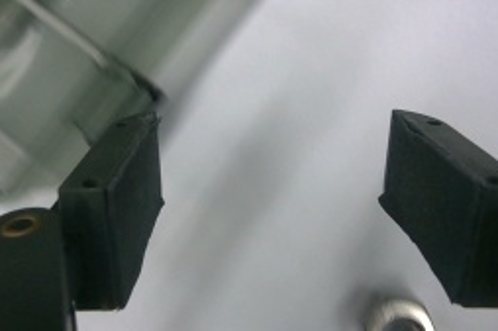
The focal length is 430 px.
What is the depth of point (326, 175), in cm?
14.9
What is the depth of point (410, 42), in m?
0.15
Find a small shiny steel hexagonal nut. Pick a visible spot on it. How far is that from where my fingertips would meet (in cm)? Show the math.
Where the fingertips would meet: at (277, 140), depth ≈ 11.4 cm
Small shiny steel hexagonal nut: at (398, 326), depth ≈ 13.5 cm
Forward = object depth - fingertip depth = 13.5 - 11.4 = 2.1 cm
Right of the fingertips ≈ 4.1 cm
Down from the fingertips ≈ 6.1 cm
Total distance = sqrt(forward^2 + right^2 + down^2) = sqrt(2.1^2 + 4.1^2 + 6.1^2) = 7.6 cm
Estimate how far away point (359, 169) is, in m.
0.15
